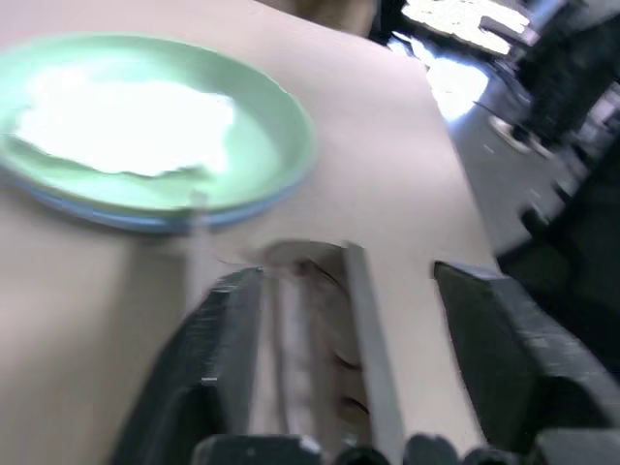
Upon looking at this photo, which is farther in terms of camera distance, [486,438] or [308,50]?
[308,50]

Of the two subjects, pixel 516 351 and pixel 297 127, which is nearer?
pixel 516 351

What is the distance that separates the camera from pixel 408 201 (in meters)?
0.281

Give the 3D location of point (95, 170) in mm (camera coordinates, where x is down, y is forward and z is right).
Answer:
(-36, 212, -121)

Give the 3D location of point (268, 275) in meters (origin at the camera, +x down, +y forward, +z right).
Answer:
(0.021, 0.195, -0.021)

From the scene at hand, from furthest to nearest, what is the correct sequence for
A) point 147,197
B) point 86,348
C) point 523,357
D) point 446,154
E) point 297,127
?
1. point 446,154
2. point 297,127
3. point 147,197
4. point 86,348
5. point 523,357

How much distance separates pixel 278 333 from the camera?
17.5 centimetres

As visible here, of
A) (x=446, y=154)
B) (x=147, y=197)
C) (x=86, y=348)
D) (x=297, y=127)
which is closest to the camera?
(x=86, y=348)

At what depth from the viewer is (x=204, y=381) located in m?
0.061

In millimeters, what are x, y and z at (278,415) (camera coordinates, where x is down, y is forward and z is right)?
(73, 152, -13)

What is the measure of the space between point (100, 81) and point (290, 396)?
0.239m

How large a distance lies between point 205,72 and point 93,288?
19.4 centimetres

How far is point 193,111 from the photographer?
0.270m

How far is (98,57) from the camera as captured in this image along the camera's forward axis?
25.9 cm

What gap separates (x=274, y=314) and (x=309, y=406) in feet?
0.145

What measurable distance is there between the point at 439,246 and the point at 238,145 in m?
0.154

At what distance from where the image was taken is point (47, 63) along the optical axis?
232mm

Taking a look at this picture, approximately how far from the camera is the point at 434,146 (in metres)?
0.352

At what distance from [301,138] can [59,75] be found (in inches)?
6.25

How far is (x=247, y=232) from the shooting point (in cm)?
21.3

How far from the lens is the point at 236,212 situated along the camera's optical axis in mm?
202

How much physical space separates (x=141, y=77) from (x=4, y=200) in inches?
5.28
